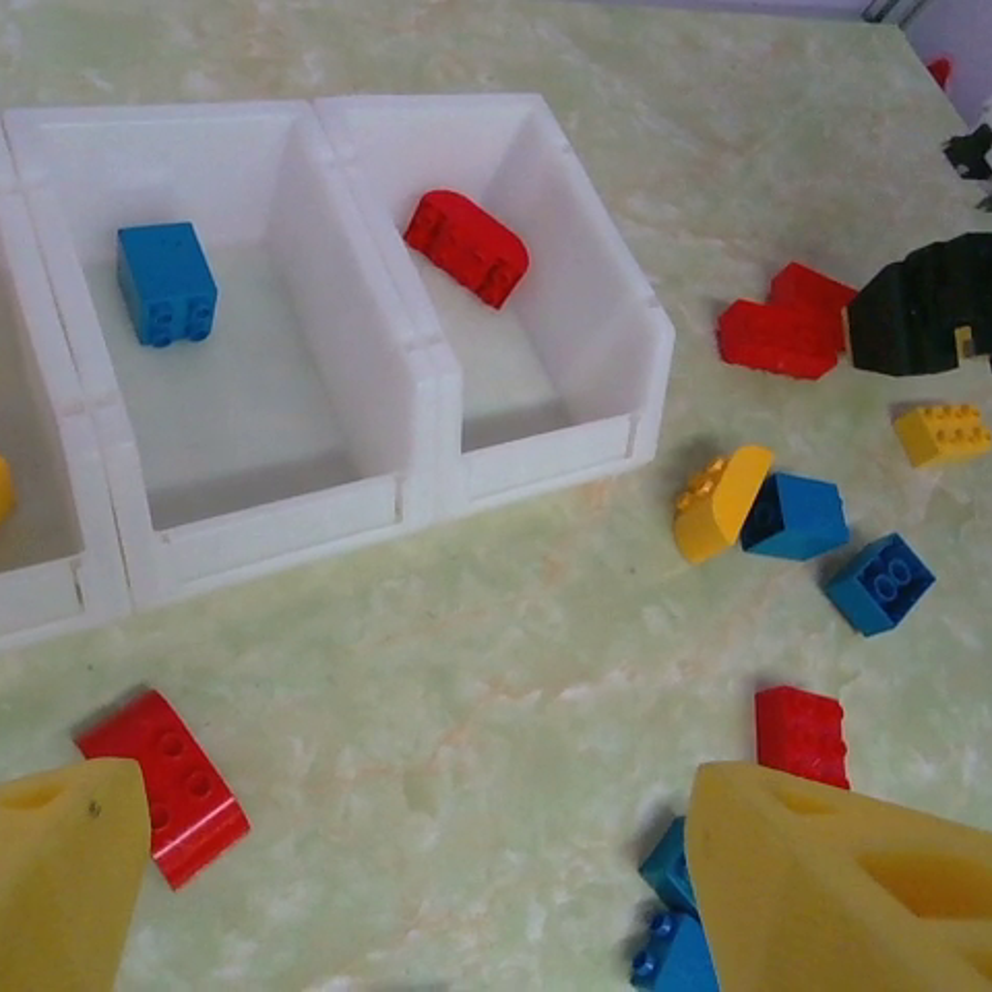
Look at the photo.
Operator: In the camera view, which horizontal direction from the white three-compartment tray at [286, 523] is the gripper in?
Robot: right
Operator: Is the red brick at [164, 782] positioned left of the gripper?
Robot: yes
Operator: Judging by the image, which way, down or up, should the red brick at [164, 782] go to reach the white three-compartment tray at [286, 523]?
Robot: up
